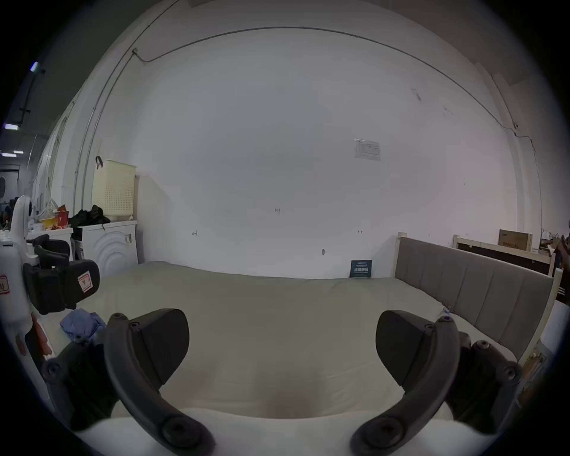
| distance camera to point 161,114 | 1096 mm |
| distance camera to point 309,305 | 759 mm |
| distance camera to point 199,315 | 583 mm |
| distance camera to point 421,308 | 568 mm |
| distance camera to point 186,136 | 1117 mm |
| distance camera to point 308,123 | 1097 mm |
